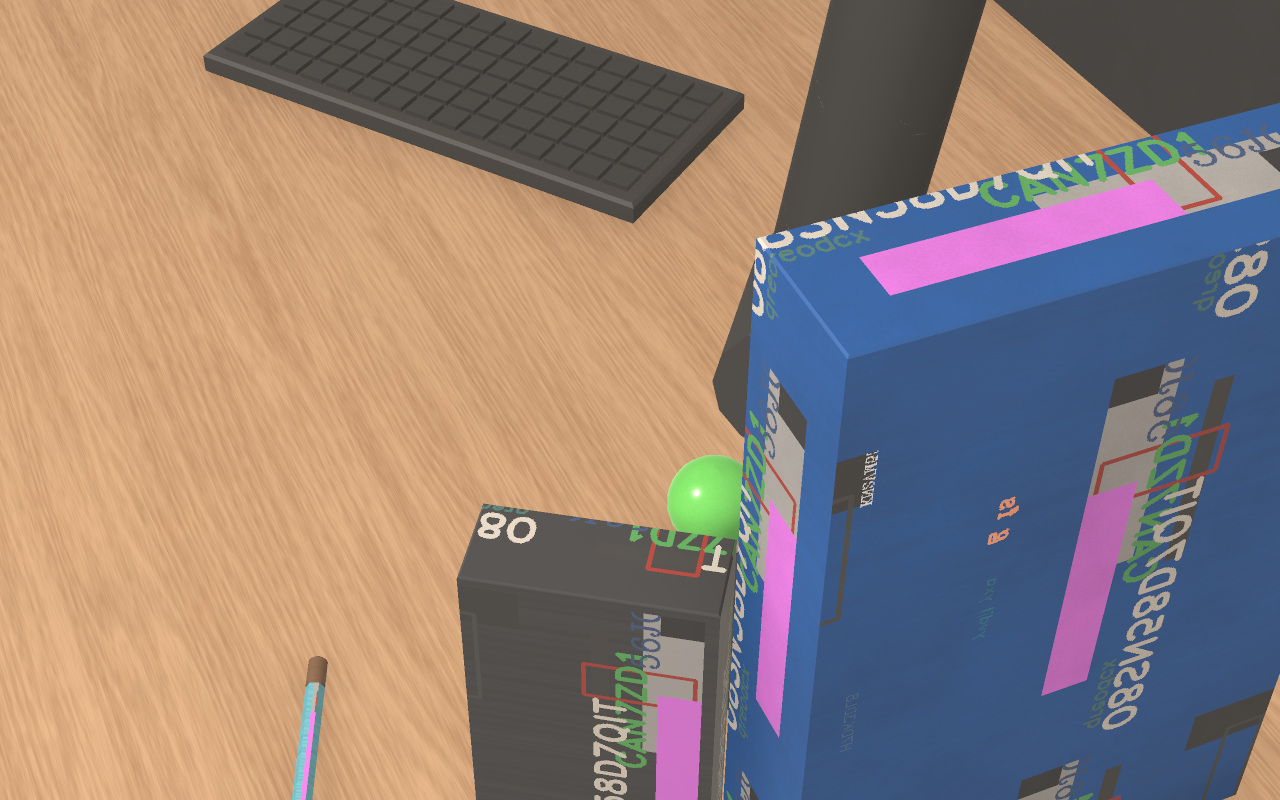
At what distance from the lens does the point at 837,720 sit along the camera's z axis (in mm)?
622

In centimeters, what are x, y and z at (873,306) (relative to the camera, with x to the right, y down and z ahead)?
(6.4, -2.6, 52.6)

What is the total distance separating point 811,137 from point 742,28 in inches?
23.44

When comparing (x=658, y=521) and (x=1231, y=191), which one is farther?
(x=658, y=521)

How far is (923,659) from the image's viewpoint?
0.619 m

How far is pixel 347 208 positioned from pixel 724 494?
1.084ft

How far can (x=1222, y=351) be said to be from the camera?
1.888ft

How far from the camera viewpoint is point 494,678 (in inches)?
25.70

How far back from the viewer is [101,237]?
1042 mm

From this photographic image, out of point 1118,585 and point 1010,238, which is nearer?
point 1010,238

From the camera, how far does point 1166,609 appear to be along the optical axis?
65.9cm

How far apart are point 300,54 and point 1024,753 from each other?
665 millimetres

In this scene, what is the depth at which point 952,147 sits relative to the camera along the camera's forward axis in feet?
3.638

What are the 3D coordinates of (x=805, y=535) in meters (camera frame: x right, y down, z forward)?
(0.050, 0.041, 0.575)

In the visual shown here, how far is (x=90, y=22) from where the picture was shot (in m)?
1.204

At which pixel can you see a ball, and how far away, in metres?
[707,497], 0.845 metres

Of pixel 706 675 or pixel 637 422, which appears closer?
pixel 706 675

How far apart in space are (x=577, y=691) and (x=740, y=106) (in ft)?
1.826
